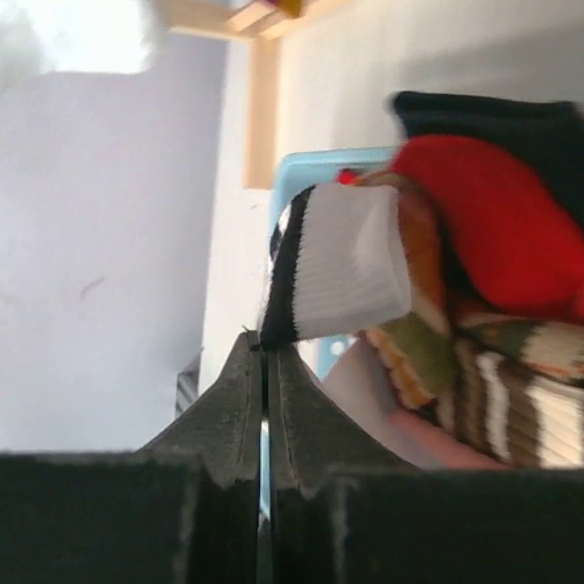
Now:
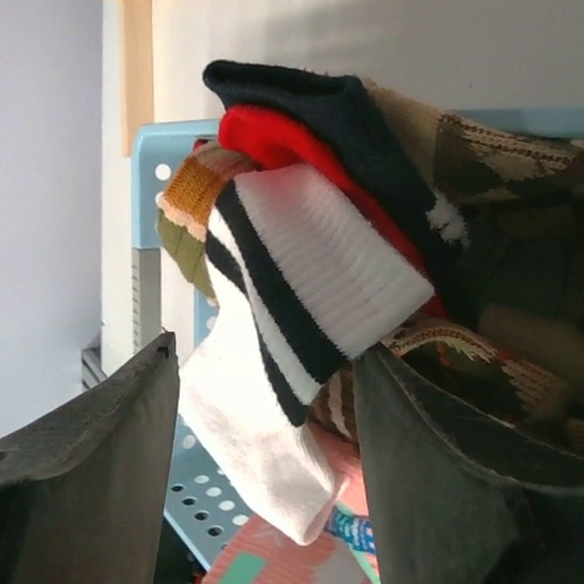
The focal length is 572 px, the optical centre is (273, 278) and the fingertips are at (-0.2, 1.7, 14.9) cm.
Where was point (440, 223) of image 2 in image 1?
out of view
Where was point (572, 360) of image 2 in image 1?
out of view
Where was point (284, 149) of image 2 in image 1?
[473, 172]
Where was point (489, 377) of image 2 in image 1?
out of view
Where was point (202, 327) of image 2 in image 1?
[327, 353]
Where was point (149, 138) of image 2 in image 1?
[295, 166]
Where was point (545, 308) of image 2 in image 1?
out of view
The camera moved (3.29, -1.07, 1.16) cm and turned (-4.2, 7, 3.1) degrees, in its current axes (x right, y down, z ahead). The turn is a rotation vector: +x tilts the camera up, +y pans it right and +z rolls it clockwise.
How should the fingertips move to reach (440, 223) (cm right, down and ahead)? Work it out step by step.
Same point in image 1: out of view, so can't triangulate
Depth by eye ~ 14.2 cm
Right of the camera = (x - centre x) * depth / focal length = (440 - 273) * 14.2 / 572 = 4.1 cm
Down from the camera = (y - centre y) * depth / focal length = (223 - 278) * 14.2 / 572 = -1.4 cm
Offset = (right, down, depth) - fingertips = (4.1, -1.4, 14.2) - (-0.2, 1.7, 14.9) = (4.3, -3.1, -0.7) cm
Would closing now pinch that exact spot? no
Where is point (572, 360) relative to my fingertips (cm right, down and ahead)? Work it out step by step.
Same point in image 1: out of view, so can't triangulate
Depth by eye ~ 14.9 cm
Right of the camera = (x - centre x) * depth / focal length = (572 - 273) * 14.9 / 572 = 7.8 cm
Down from the camera = (y - centre y) * depth / focal length = (360 - 278) * 14.9 / 572 = 2.1 cm
Offset = (right, down, depth) - fingertips = (7.8, 2.1, 14.9) - (-0.2, 1.7, 14.9) = (8.0, 0.4, 0.0) cm
Would closing now pinch that exact spot? no
